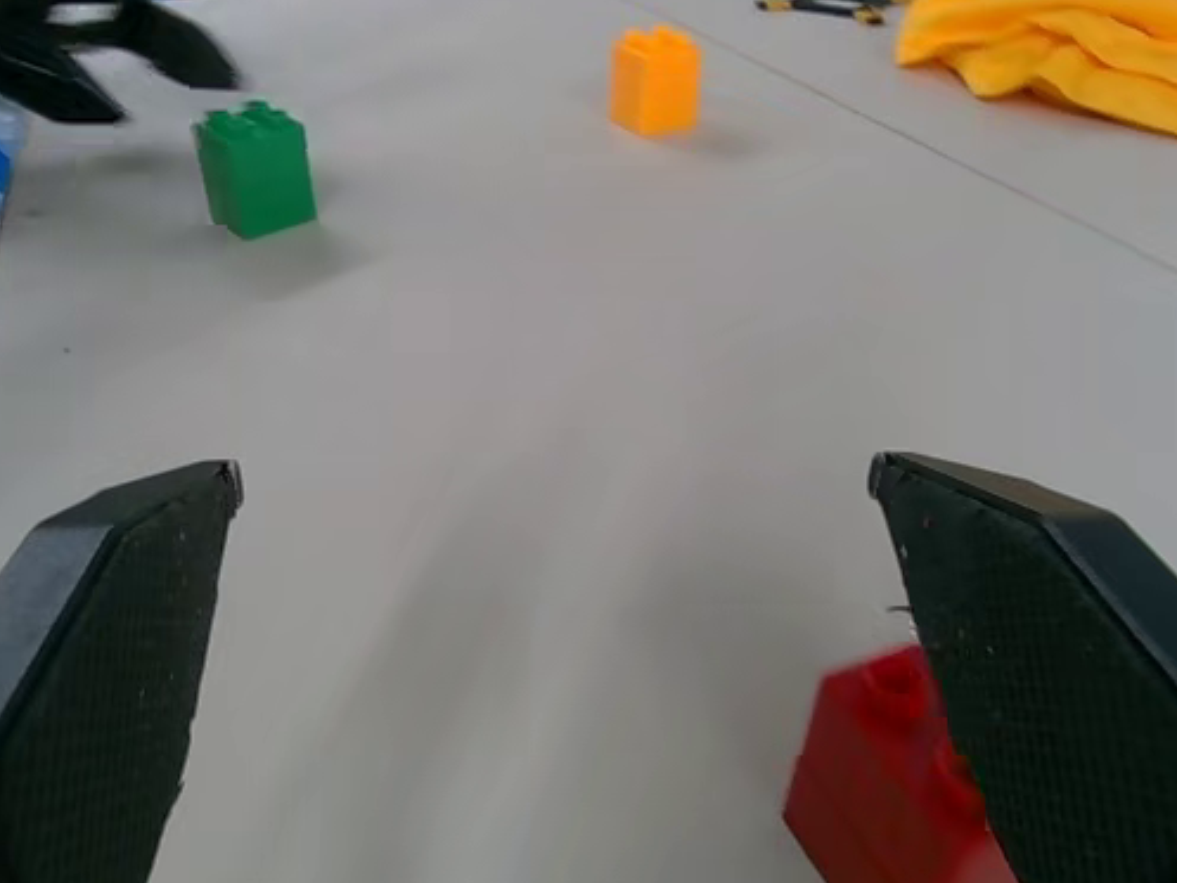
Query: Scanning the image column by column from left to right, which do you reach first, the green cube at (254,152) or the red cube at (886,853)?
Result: the green cube
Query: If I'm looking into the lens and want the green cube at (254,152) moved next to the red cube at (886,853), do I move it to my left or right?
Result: left
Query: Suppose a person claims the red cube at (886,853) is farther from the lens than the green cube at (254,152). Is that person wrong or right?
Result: wrong
